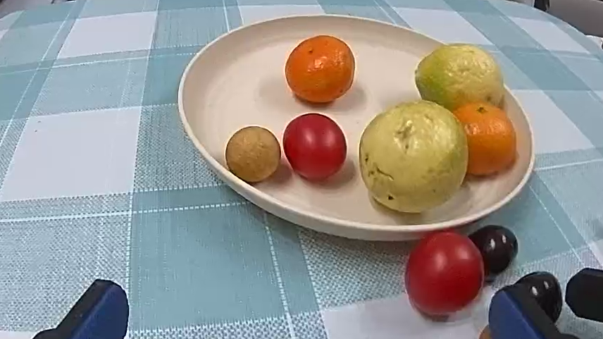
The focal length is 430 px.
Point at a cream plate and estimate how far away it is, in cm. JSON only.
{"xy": [235, 77], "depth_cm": 26.3}
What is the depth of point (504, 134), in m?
0.20
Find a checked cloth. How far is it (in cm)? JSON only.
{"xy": [108, 211], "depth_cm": 18.6}
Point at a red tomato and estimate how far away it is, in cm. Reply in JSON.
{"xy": [315, 146], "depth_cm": 19.3}
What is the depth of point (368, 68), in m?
0.29
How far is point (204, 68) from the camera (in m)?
0.24
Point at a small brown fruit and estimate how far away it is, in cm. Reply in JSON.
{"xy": [253, 155], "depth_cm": 18.9}
